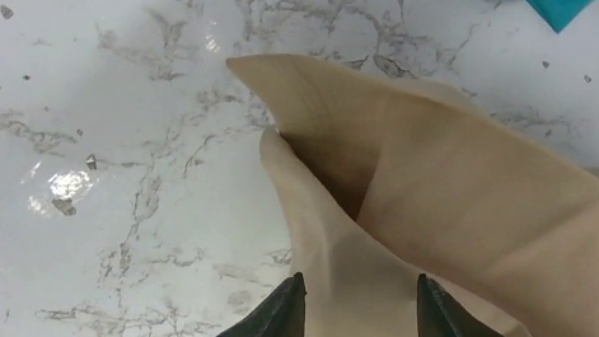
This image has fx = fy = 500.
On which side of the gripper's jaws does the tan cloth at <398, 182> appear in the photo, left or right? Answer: right
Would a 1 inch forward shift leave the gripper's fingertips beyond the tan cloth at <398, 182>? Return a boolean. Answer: false
